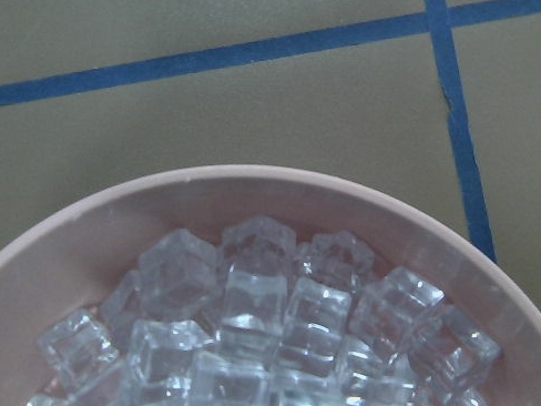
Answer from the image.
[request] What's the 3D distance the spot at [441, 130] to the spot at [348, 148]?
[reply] approximately 44 mm
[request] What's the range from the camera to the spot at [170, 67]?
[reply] approximately 243 mm
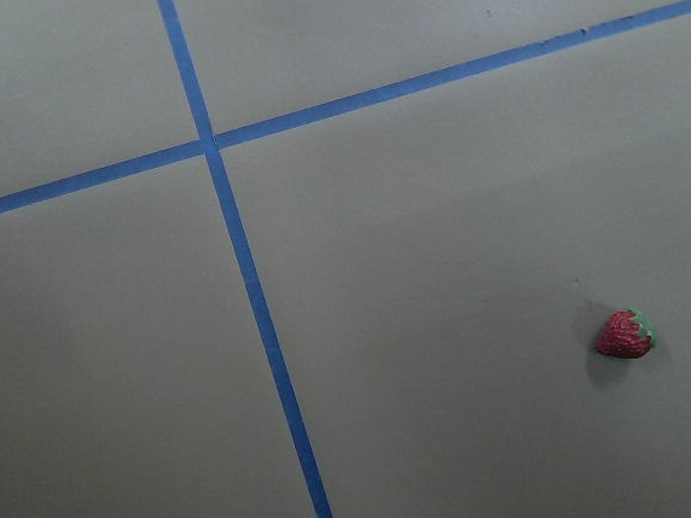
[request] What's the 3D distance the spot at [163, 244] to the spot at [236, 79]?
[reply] approximately 119 mm
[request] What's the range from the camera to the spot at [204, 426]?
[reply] approximately 363 mm
